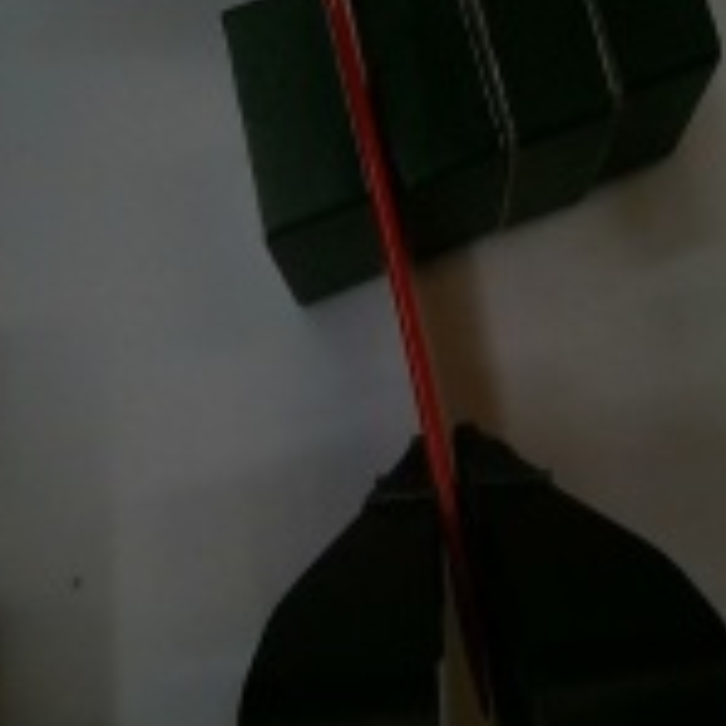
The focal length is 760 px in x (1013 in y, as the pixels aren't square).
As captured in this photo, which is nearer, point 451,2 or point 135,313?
point 451,2

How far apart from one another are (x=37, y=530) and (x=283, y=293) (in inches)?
2.40

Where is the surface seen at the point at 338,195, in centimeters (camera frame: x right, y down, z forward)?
(-0.4, -2.1, 12.7)

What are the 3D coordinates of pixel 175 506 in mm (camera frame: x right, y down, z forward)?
(-37, 22, 158)

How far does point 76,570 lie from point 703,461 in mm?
126

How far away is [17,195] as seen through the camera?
0.17 meters

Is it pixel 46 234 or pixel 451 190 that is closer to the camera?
pixel 451 190

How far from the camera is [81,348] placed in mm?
165

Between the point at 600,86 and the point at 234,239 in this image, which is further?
the point at 234,239

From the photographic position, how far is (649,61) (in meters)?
0.12

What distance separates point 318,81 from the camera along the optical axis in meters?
0.13

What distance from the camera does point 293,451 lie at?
0.16 metres

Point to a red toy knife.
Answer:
(343, 41)

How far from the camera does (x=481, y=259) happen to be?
158 mm

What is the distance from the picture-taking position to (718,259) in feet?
0.50

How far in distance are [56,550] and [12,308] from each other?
4.0 centimetres

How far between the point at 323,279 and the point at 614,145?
5.9 cm

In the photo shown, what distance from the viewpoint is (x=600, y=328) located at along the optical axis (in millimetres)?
153
